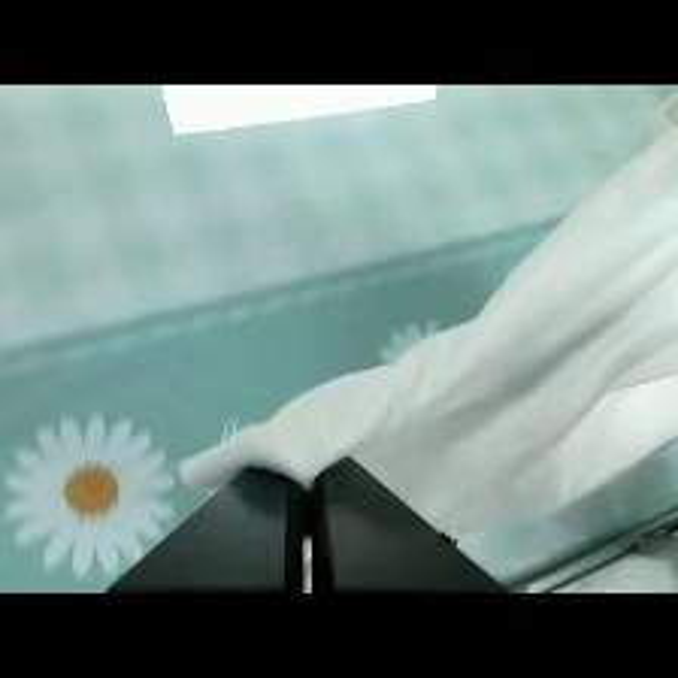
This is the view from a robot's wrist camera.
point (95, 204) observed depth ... 619 mm
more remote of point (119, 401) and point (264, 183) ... point (264, 183)
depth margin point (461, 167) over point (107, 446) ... 213 mm
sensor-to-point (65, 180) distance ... 619 mm
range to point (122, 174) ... 637 mm
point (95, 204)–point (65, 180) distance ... 33 mm
